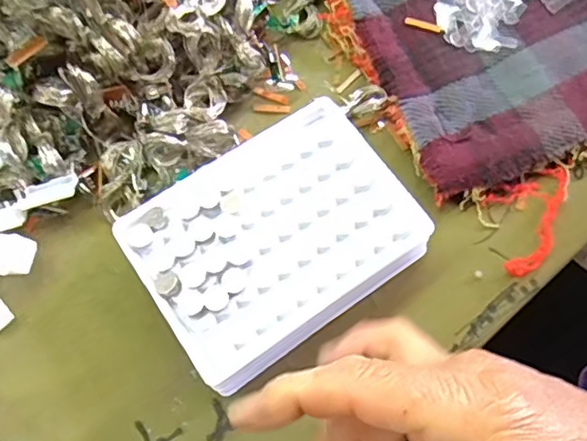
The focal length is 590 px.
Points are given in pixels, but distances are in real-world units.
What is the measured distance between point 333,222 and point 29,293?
0.16 m

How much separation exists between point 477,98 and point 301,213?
0.13m

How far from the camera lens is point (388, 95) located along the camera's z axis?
0.34m

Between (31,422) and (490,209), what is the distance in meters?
0.26

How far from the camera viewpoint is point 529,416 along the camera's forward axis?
0.17 metres

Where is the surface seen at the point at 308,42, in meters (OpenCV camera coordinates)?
(0.009, -0.111, 0.367)

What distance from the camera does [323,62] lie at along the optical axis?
361 mm

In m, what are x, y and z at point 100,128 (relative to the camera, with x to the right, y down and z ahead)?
(-0.109, -0.052, 0.341)

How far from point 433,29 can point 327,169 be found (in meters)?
0.12

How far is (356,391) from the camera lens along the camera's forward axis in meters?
0.17

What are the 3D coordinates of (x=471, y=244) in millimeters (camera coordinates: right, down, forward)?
(98, 13, 316)

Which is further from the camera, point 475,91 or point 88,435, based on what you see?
point 475,91

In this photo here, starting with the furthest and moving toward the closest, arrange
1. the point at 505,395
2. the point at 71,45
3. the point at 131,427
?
the point at 71,45, the point at 131,427, the point at 505,395

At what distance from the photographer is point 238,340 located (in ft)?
0.89

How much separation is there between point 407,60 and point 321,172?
96mm

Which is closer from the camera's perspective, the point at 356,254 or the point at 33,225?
the point at 356,254

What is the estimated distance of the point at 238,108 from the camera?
0.35m

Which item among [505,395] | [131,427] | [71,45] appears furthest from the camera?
[71,45]

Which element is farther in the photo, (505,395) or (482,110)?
(482,110)

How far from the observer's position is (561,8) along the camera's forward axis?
35.0cm

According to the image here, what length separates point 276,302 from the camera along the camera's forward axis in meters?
0.28

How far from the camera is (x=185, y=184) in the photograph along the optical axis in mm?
303
